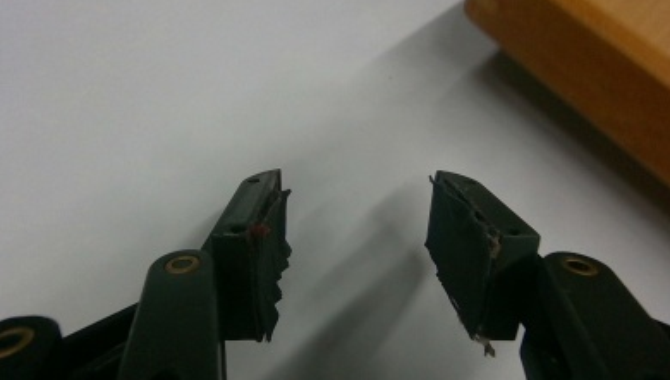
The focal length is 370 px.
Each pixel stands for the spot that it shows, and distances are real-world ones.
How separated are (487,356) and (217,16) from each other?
152mm

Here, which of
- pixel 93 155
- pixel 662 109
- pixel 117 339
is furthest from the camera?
pixel 93 155

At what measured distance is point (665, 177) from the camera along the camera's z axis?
0.347 feet

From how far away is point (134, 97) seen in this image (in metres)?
0.134

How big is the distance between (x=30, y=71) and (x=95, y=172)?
0.187 ft

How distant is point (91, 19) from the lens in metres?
0.148

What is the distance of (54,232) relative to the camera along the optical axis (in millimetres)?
114

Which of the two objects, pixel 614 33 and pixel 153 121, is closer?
pixel 614 33

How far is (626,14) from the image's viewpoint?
0.120m

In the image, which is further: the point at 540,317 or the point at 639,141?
the point at 639,141

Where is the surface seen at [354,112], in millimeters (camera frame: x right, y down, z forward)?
(7, -27, 131)

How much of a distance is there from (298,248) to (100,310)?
0.197 feet

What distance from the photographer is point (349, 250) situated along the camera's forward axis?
11.3 centimetres

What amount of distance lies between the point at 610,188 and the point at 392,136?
72mm

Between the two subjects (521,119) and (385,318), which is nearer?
(385,318)

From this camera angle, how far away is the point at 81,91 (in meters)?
0.135

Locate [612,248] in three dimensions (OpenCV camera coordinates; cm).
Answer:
(8.3, 1.8, 11.4)

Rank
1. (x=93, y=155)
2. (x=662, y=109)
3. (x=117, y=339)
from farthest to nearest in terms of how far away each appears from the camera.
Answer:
1. (x=93, y=155)
2. (x=662, y=109)
3. (x=117, y=339)

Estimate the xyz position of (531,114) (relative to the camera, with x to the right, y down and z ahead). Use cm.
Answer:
(6.9, -2.7, 13.3)

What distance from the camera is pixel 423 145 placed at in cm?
12.7

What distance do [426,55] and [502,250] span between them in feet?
0.330

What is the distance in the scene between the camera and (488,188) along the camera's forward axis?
121 mm

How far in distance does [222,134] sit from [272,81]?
0.027 m
